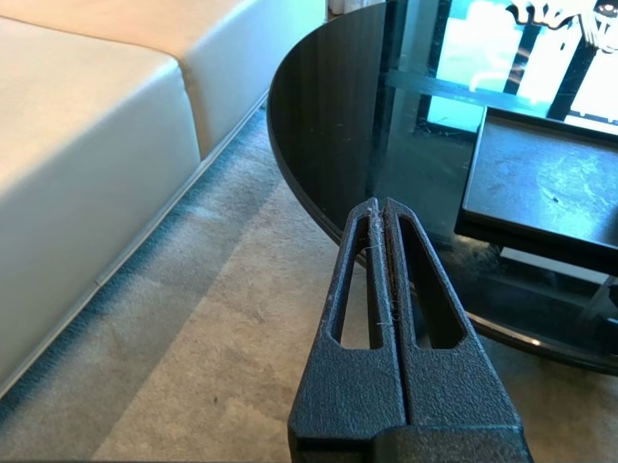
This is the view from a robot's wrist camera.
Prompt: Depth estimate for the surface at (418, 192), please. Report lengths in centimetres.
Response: around 54.3 centimetres

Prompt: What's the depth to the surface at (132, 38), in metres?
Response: around 0.918 metres

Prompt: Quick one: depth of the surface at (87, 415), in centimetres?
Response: around 80.1 centimetres

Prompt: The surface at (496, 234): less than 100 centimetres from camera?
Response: yes

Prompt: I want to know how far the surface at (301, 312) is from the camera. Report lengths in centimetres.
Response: around 94.2 centimetres

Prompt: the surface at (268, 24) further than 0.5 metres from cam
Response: yes

